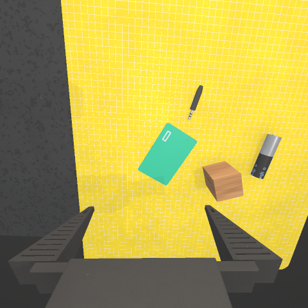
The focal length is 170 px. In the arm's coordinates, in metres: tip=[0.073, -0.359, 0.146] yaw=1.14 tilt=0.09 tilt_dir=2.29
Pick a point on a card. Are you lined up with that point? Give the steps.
Card: at (167, 154)
Spot straight below the gripper: (150, 169)
Gap right in the picture ~ 0.026 m
Gap up in the picture ~ 0.023 m
Picture right, in the arm's axes = (cos(yaw), sin(yaw)) = (cos(1.14), sin(1.14)) = (0.418, 0.909)
Picture up, in the arm's axes = (-sin(yaw), cos(yaw)) = (-0.909, 0.418)
Move = gap right * picture right + gap up * picture up = 0.026 * (0.418, 0.909) + 0.023 * (-0.909, 0.418) = (-0.010, 0.033) m
Target = tip + move = (0.073, -0.359) + (-0.010, 0.033) = (0.063, -0.326) m
Length of the move = sqrt((-0.010)**2 + 0.033**2) = 0.034 m
Lined up (within 0.02 m)? 0.034 >= 0.02, so no
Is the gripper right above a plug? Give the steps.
Plug: at (196, 100)
Spot straight below the gripper: (150, 169)
Gap right in the picture ~ 0.064 m
Gap up in the picture ~ 0.100 m
Picture right, in the arm's axes = (cos(yaw), sin(yaw)) = (cos(1.14), sin(1.14)) = (0.418, 0.909)
Picture up, in the arm's axes = (-sin(yaw), cos(yaw)) = (-0.909, 0.418)
Move = gap right * picture right + gap up * picture up = 0.064 * (0.418, 0.909) + 0.100 * (-0.909, 0.418) = (-0.064, 0.100) m
Target = tip + move = (0.073, -0.359) + (-0.064, 0.100) = (0.009, -0.259) m
Length of the move = sqrt((-0.064)**2 + 0.100**2) = 0.119 m
Lined up (within 0.02 m)? 0.119 >= 0.02, so no
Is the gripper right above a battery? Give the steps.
Battery: at (265, 156)
Spot straight below the gripper: (150, 169)
Gap right in the picture ~ 0.168 m
Gap up in the picture ~ 0.021 m
Picture right, in the arm's axes = (cos(yaw), sin(yaw)) = (cos(1.14), sin(1.14)) = (0.418, 0.909)
Picture up, in the arm's axes = (-sin(yaw), cos(yaw)) = (-0.909, 0.418)
Move = gap right * picture right + gap up * picture up = 0.168 * (0.418, 0.909) + 0.021 * (-0.909, 0.418) = (0.051, 0.161) m
Target = tip + move = (0.073, -0.359) + (0.051, 0.161) = (0.124, -0.198) m
Length of the move = sqrt(0.051**2 + 0.161**2) = 0.169 m
Lined up (within 0.02 m)? 0.169 >= 0.02, so no
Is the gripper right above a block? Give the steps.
Block: at (223, 181)
Spot straight below the gripper: (150, 169)
Gap right in the picture ~ 0.095 m
Gap up in the picture ~ 0.000 m
Picture right, in the arm's axes = (cos(yaw), sin(yaw)) = (cos(1.14), sin(1.14)) = (0.418, 0.909)
Picture up, in the arm's axes = (-sin(yaw), cos(yaw)) = (-0.909, 0.418)
Move = gap right * picture right + gap up * picture up = 0.095 * (0.418, 0.909) + 0.000 * (-0.909, 0.418) = (0.040, 0.086) m
Target = tip + move = (0.073, -0.359) + (0.040, 0.086) = (0.113, -0.273) m
Length of the move = sqrt(0.040**2 + 0.086**2) = 0.095 m
Lined up (within 0.02 m)? 0.095 >= 0.02, so no
